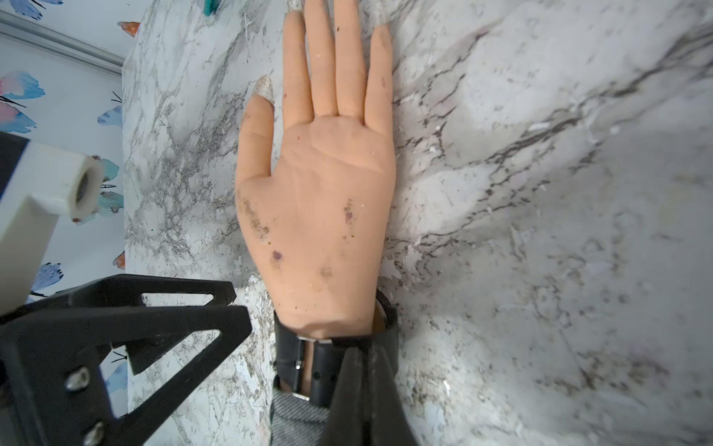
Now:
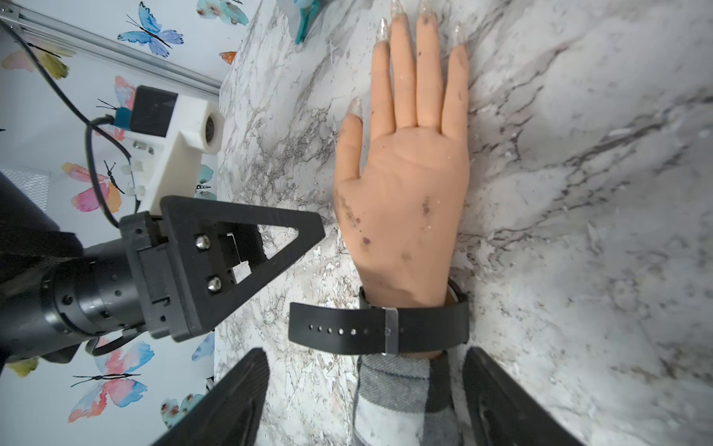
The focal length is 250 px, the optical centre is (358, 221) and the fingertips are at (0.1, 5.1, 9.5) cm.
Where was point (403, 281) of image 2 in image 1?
[323, 303]
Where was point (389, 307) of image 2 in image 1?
[307, 336]
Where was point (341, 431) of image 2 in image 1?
out of view
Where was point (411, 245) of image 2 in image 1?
[332, 259]
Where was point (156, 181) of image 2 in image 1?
out of view
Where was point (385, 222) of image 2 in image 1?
[300, 231]
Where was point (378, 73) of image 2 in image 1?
[291, 48]
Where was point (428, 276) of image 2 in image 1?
[352, 294]
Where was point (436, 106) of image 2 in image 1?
[358, 93]
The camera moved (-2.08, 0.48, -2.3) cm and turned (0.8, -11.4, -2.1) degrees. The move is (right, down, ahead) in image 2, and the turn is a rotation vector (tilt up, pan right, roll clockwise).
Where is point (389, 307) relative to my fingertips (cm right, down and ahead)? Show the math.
In image 1: (307, 336)
Lens distortion: small
Corrected for the turn = (307, 336) rotated by (-0.8, 11.4, 2.1) degrees = (353, 337)
Disparity in x = 353 − 389 = -36 px
Pixels from centre = 353 − 358 = -5 px
Depth = (focal length × move right − pixels from centre × move ahead) ÷ disparity = (250 × (-2.08) − (-5) × (-2.3)) ÷ (-36) = (-520 − 11.5) ÷ (-36) = -531.5 ÷ (-36) = 14.8 cm
Right of the camera ≈ 1.9 cm
Down from the camera ≈ 4.7 cm
From the fingertips = (right, down, depth) − fingertips = (1.9, 4.7, 14.8) − (0.1, 5.1, 9.5) = (1.8, -0.4, 5.3) cm
Would the fingertips close on that exact spot? no
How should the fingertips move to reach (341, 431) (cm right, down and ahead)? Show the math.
In image 1: out of view, so can't triangulate
Estimated depth ≈ 23.3 cm
Right of the camera ≈ -1.6 cm
Down from the camera ≈ 18.3 cm
From the fingertips = (right, down, depth) − fingertips = (-1.6, 18.3, 23.3) − (0.1, 5.1, 9.5) = (-1.7, 13.2, 13.8) cm
Would the fingertips close on that exact spot? no
